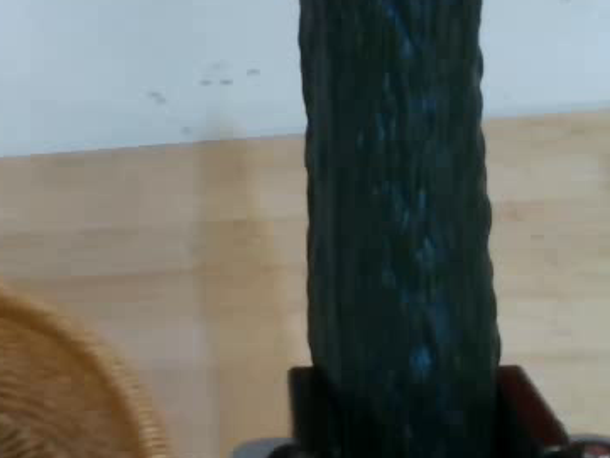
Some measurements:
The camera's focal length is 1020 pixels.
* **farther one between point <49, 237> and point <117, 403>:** Point <49, 237>.
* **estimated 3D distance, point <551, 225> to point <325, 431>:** 33.4 centimeters.
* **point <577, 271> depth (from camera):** 46.2 centimeters.
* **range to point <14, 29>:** 55.8 centimeters.
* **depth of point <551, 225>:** 47.2 centimeters.
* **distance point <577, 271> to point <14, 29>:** 32.2 centimeters.
